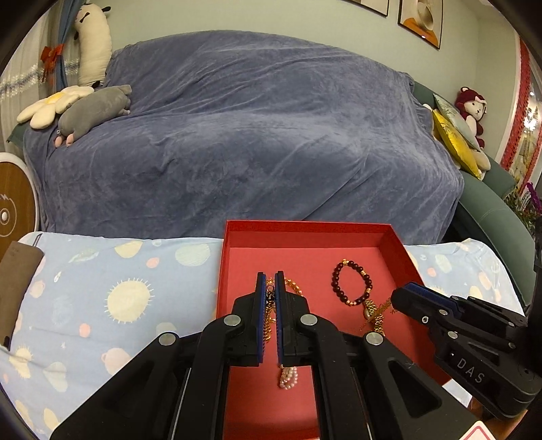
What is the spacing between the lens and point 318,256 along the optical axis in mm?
293

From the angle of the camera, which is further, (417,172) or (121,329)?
(417,172)

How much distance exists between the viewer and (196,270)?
0.829 feet

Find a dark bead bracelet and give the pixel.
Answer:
(352,283)

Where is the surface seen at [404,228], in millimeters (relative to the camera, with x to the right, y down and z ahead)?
(587, 3, 801)

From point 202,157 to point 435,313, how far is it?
674mm

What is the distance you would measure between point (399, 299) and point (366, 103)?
1.192 m

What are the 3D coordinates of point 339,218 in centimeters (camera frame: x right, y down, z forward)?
(25.1, -3.6, 75.7)

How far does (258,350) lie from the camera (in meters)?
0.069

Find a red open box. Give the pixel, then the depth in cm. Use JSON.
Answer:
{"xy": [307, 227], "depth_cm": 27.7}

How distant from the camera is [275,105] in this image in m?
0.860

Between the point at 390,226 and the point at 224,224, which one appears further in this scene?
the point at 224,224

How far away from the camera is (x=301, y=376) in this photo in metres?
0.172

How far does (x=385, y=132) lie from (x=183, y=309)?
3.628ft

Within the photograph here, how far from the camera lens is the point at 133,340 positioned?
0.168m

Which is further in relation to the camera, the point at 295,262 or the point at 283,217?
the point at 283,217

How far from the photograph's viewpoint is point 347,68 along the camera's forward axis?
3.014 feet

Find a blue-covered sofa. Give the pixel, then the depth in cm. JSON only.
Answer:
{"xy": [254, 135], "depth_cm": 64.5}

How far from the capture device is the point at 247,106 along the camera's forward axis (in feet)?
2.762

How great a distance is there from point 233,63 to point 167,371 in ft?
3.730
